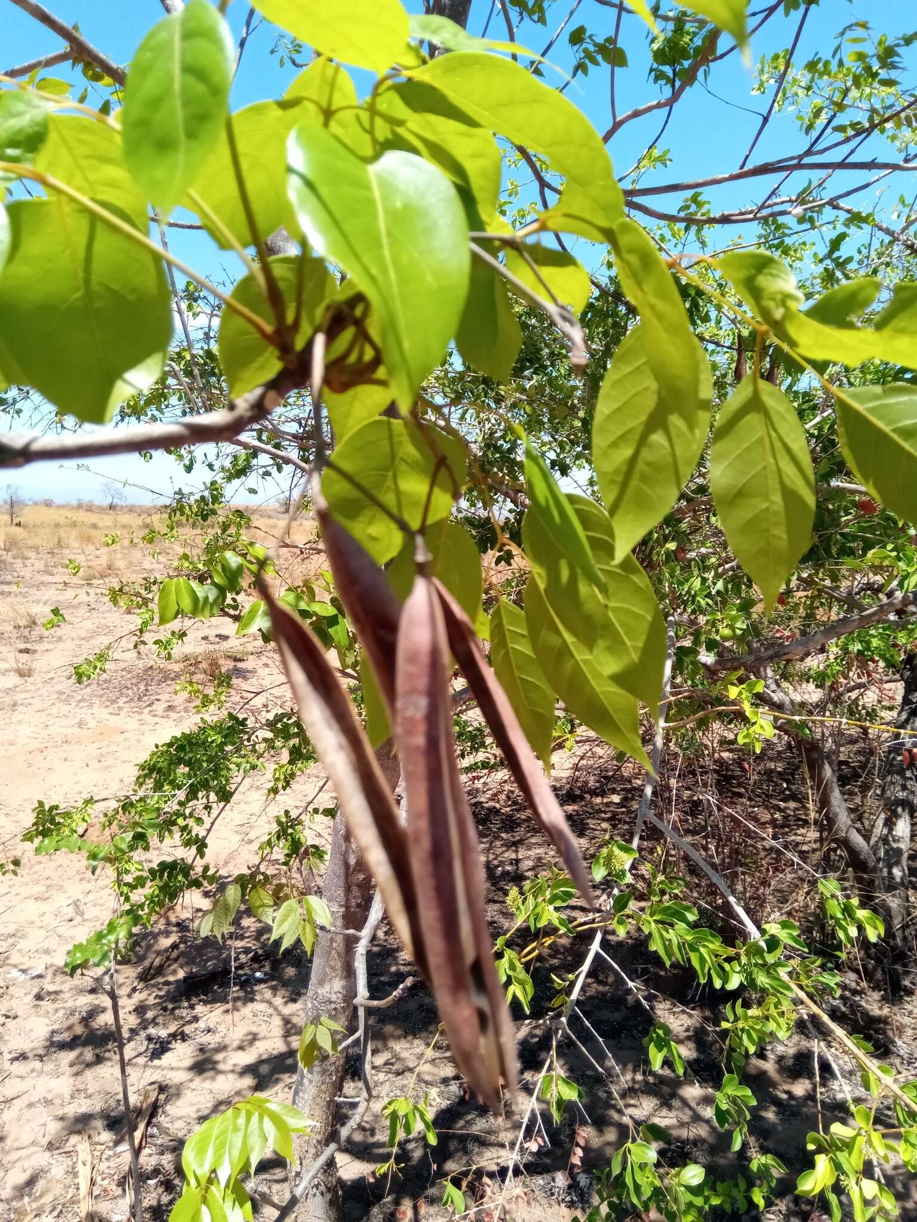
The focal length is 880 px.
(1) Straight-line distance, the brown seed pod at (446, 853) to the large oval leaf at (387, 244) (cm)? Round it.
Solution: 20 centimetres
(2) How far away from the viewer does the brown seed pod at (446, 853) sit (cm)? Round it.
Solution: 26 centimetres
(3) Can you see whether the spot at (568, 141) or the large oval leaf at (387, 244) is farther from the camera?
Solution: the spot at (568, 141)
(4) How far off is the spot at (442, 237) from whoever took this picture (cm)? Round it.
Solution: 30 centimetres
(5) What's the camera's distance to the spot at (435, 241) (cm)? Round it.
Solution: 30 centimetres
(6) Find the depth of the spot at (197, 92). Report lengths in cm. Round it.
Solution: 31 centimetres
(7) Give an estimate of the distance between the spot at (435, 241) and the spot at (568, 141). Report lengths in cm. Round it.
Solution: 14 centimetres
